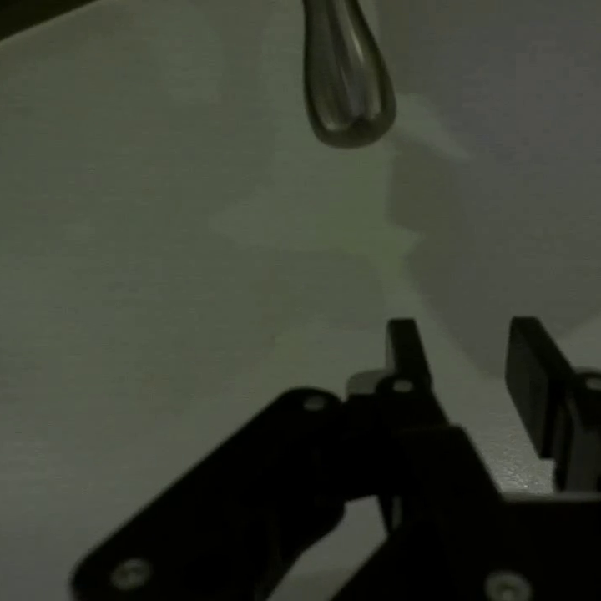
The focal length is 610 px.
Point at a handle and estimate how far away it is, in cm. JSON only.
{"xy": [349, 93], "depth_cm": 17.8}
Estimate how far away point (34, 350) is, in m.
0.37
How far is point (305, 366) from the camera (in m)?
0.34
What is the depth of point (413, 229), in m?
0.32
